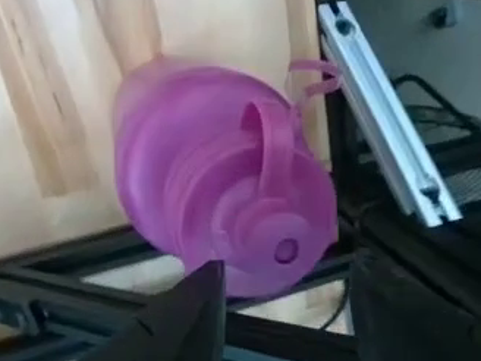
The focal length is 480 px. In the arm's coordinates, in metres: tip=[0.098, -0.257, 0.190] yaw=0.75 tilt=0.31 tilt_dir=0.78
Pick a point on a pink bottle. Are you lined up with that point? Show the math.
Pink bottle: pixel (225, 188)
Spot straight below the gripper: (275, 256)
Offset right in the image ≈ -0.008 m
Offset up in the image ≈ 0.014 m
Image right, in the arm's axes = (cos(yaw), sin(yaw)) = (cos(0.75), sin(0.75)) = (0.732, 0.682)
Image up, in the arm's axes = (-sin(yaw), cos(yaw)) = (-0.682, 0.732)
Move = offset right × image right + offset up × image up = -0.008 × (0.732, 0.682) + 0.014 × (-0.682, 0.732) = (-0.015, 0.005) m
New position = tip + move = (0.098, -0.257) + (-0.015, 0.005) = (0.083, -0.252) m
Length of the move = √((-0.015)² + 0.005²) = 0.016 m
Lined up (within 0.02 m)? 0.016 < 0.02, so yes
